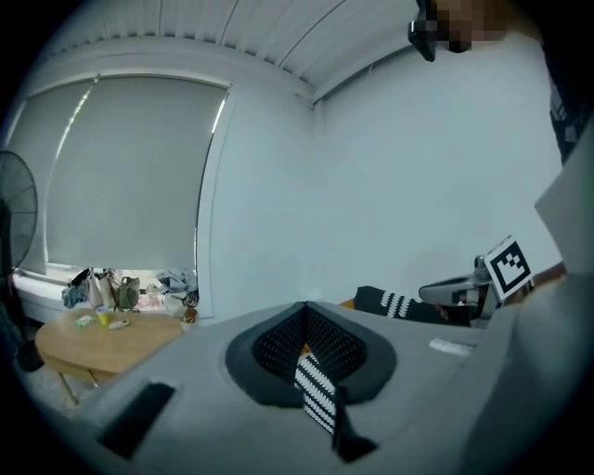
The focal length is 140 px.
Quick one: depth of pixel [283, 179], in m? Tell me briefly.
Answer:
Along the camera's viewing axis, pixel [283, 179] is 1.241 metres out.
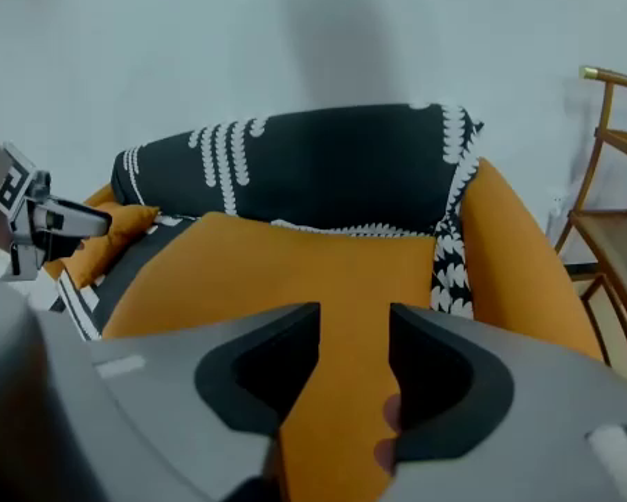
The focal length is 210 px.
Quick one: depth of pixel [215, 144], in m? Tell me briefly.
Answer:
Along the camera's viewing axis, pixel [215, 144] is 0.535 metres out.
